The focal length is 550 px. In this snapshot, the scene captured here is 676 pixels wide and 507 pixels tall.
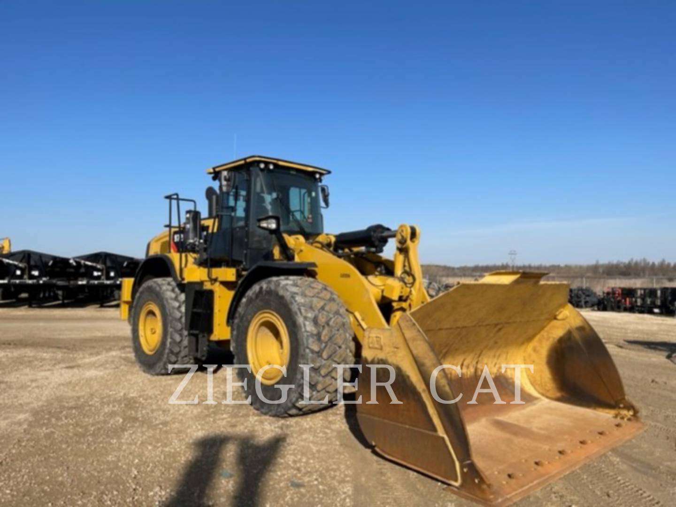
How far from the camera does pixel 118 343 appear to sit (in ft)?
35.8

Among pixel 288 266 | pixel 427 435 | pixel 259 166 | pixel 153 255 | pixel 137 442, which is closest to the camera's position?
pixel 427 435

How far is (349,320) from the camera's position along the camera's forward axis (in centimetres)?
501

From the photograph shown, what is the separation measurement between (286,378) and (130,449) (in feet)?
4.69

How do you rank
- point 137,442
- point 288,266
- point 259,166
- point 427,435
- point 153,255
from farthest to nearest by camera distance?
1. point 153,255
2. point 259,166
3. point 288,266
4. point 137,442
5. point 427,435

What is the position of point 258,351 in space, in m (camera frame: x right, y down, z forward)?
(-0.82, 1.02, 5.64)

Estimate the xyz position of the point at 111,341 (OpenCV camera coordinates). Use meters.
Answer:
(-4.69, 1.81, 11.27)

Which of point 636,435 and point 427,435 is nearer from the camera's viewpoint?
point 427,435

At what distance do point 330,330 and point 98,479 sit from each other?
2.11 m

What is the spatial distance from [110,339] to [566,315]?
9.36 metres

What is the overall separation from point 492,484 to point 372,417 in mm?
945

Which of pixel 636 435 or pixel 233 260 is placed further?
pixel 233 260

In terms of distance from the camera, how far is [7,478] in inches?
149

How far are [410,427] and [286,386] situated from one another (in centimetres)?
165

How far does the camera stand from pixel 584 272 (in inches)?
1956

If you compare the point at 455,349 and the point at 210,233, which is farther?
the point at 210,233

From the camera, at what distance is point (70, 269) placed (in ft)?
65.6

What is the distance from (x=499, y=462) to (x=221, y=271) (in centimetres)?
409

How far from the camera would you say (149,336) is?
7.86 m

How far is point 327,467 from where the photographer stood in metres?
4.05

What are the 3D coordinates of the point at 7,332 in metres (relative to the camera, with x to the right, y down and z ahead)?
(-7.65, 1.82, 12.64)

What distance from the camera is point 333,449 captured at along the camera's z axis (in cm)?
441

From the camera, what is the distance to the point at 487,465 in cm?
379
